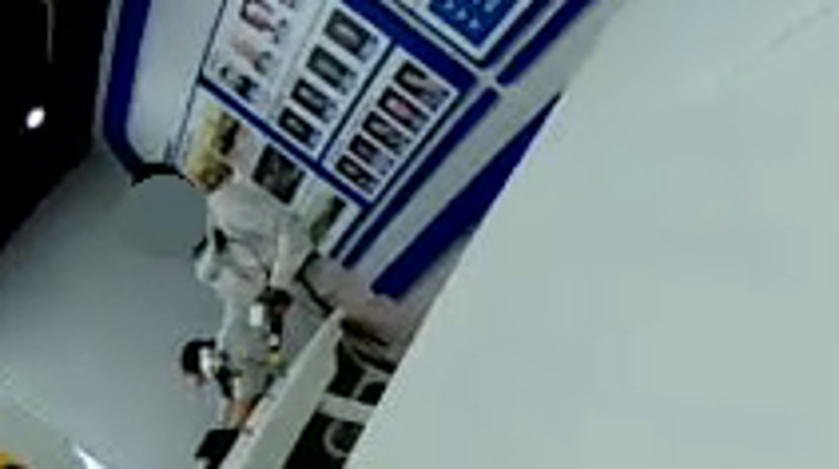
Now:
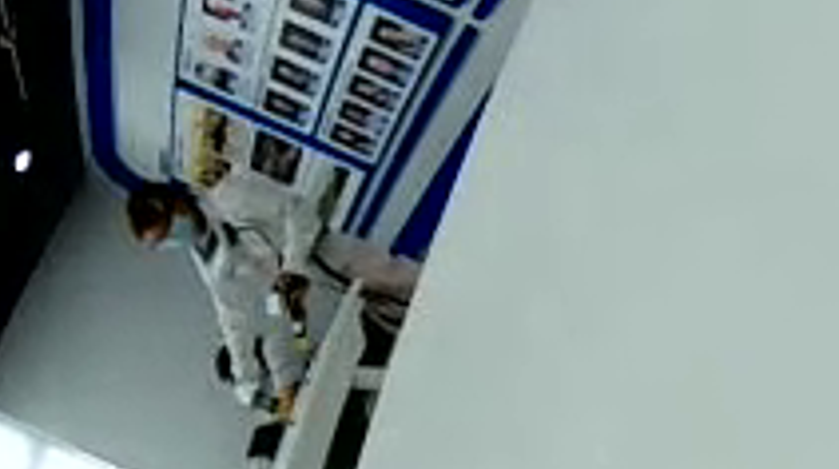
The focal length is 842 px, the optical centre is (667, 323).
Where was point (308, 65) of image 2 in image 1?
[328, 92]
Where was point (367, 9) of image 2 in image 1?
[397, 52]
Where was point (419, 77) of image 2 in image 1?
[433, 128]
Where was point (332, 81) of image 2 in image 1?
[348, 113]
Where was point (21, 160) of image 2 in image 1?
[34, 117]
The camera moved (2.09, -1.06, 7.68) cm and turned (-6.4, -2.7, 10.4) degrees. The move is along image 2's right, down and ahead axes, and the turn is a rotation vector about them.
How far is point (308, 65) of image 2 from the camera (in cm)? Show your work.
Match in image 1: (328, 92)
Lens distortion: too large to triangulate
Depth ≈ 302.9 cm
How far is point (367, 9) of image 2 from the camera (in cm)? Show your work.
Match in image 1: (397, 52)
Lens distortion: too large to triangulate
Depth ≈ 276.0 cm
